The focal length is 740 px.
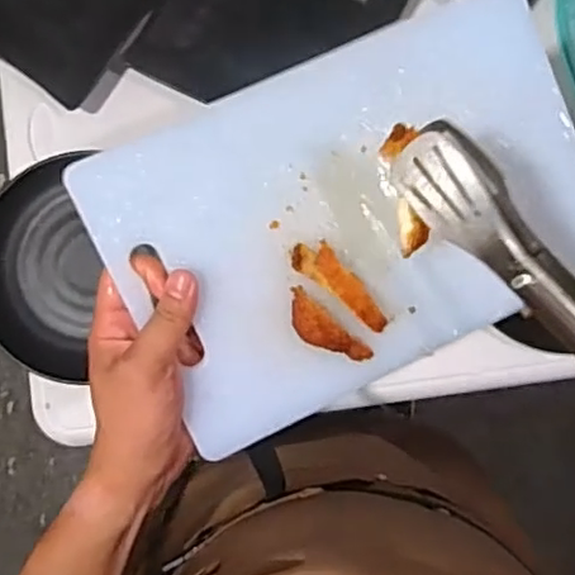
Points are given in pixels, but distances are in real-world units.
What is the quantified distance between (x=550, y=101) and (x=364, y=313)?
17.6 cm

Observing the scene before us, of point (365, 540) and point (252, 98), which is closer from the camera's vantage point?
point (365, 540)

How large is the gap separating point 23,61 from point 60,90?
4.7 cm

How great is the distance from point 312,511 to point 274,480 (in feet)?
0.26

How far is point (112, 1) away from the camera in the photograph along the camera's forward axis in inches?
29.54

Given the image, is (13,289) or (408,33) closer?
(408,33)

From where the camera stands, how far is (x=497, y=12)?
43.8 centimetres

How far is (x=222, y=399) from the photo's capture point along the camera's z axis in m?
0.44

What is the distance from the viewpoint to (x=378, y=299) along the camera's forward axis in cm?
44.4

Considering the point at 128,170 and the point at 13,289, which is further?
the point at 13,289

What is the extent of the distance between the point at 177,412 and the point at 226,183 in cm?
13.4

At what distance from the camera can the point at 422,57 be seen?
435 mm

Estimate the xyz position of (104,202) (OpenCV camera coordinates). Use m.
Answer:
(-0.104, -0.049, 0.420)

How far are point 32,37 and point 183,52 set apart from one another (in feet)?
0.51

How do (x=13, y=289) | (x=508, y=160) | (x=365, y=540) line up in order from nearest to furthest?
(x=365, y=540) < (x=508, y=160) < (x=13, y=289)

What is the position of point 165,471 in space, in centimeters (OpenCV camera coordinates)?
(-7.2, 10.8, 44.0)

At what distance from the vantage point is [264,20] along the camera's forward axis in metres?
0.76

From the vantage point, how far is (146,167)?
421 millimetres

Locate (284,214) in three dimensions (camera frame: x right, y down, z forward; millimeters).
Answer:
(-2, -43, 432)

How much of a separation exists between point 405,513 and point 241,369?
125 millimetres

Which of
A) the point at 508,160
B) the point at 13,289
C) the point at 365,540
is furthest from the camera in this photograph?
the point at 13,289

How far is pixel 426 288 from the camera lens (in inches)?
17.92

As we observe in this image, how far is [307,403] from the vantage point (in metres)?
0.45
